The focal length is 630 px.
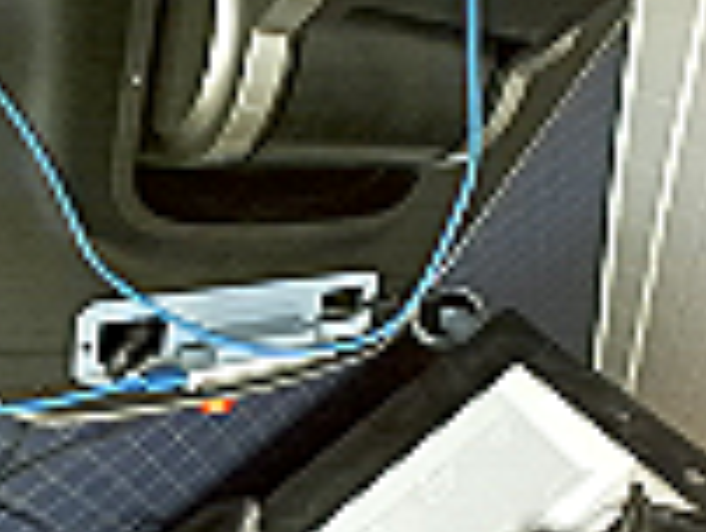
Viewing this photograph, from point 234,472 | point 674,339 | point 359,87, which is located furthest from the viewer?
point 674,339

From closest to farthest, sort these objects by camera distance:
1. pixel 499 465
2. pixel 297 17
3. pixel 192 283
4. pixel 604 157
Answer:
pixel 297 17, pixel 192 283, pixel 499 465, pixel 604 157

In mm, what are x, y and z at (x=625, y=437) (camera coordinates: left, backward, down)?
(-377, -877, 238)

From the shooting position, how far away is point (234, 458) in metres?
1.06

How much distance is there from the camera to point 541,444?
2.945ft

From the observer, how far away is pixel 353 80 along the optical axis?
27.3cm

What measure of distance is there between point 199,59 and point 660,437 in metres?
0.84

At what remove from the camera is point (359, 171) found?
1.458ft

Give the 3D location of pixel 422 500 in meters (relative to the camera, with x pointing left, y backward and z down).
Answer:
(-0.098, -0.877, 0.330)

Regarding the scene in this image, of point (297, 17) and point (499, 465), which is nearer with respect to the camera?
point (297, 17)

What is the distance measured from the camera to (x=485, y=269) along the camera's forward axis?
125.2cm

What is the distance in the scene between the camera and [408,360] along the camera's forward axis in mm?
1253

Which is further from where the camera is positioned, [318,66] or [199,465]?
[199,465]

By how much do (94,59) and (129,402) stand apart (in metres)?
0.20

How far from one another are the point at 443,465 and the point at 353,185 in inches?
23.49

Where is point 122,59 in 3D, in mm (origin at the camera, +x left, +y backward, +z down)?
(104, -279, -93)

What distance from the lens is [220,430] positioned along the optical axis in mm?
1003

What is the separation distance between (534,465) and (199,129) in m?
0.77

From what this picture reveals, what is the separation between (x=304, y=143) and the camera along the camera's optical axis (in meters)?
0.29

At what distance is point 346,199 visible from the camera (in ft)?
1.37

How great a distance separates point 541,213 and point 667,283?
405 mm

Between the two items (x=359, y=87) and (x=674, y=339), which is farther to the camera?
(x=674, y=339)

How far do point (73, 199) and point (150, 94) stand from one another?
0.07m
